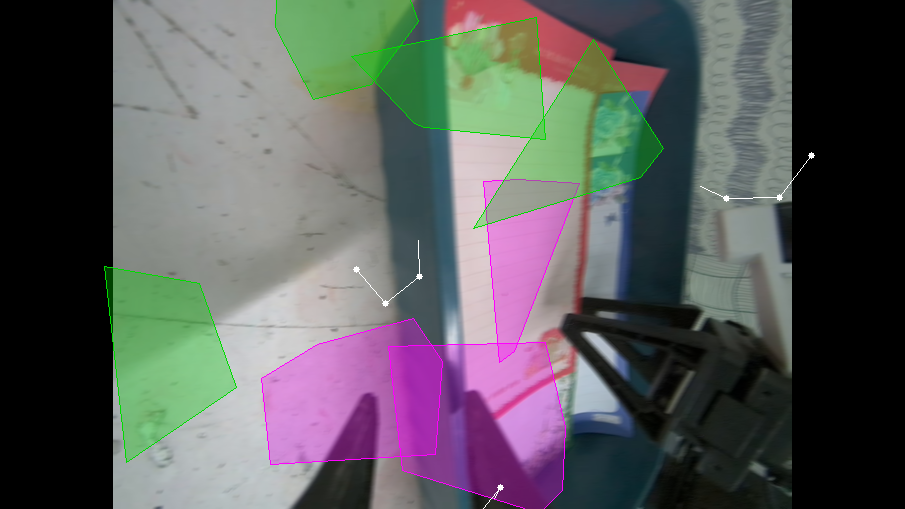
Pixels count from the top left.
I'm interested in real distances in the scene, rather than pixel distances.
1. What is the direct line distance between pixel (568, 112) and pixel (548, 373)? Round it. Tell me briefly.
Approximately 8 inches.
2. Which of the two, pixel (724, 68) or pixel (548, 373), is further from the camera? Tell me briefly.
My answer is pixel (724, 68).
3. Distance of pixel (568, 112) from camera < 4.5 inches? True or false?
False
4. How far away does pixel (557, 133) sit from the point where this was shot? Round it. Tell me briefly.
It's roughly 8 inches from the lens.
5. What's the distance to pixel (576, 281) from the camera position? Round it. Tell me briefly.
Estimated at 10 inches.
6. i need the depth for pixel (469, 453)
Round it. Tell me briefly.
The camera is 3 inches from pixel (469, 453).
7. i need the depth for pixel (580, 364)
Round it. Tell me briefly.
11 inches from the camera.
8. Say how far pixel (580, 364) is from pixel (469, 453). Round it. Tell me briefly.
Just about 9 inches.
